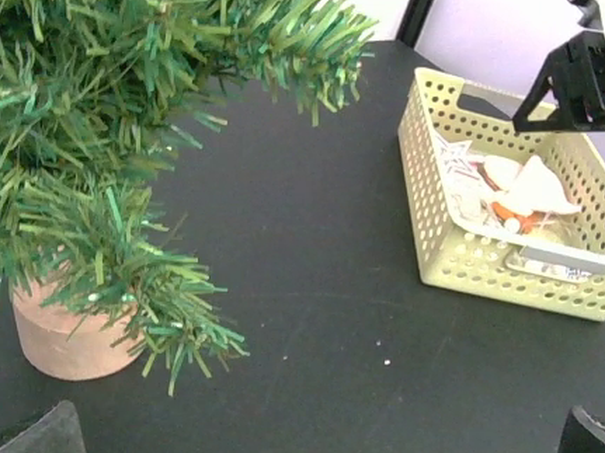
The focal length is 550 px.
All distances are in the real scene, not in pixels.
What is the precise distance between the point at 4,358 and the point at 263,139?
13.65 inches

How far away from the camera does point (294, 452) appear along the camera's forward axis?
0.337m

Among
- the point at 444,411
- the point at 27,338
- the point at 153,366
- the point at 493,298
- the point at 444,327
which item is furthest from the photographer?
the point at 493,298

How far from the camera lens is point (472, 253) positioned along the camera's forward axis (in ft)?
1.497

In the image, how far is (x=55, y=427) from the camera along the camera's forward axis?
3.37 inches

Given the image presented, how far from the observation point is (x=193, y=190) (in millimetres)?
507

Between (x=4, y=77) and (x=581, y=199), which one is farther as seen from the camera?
(x=581, y=199)

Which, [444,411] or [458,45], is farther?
[458,45]

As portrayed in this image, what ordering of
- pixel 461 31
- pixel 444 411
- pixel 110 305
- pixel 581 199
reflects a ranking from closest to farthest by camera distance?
pixel 110 305, pixel 444 411, pixel 581 199, pixel 461 31

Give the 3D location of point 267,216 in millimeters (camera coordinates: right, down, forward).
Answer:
(-32, -9, 504)

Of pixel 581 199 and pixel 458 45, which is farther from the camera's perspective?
pixel 458 45

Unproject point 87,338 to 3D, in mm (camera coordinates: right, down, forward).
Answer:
(-124, 65, 317)

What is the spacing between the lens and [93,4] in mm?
161

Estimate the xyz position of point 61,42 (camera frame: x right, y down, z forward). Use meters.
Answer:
(-0.071, -0.054, 0.165)

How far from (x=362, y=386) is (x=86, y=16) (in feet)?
0.998

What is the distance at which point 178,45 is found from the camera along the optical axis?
178 mm

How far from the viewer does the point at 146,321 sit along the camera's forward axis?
0.573 ft

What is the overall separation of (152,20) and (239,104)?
49.9 centimetres

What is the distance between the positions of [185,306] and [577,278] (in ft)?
1.334

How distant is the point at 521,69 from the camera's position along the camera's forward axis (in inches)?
33.73

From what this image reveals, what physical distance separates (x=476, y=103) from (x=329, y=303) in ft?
1.310

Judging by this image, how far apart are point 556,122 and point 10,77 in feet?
1.319

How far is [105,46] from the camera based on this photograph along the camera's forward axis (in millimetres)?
170
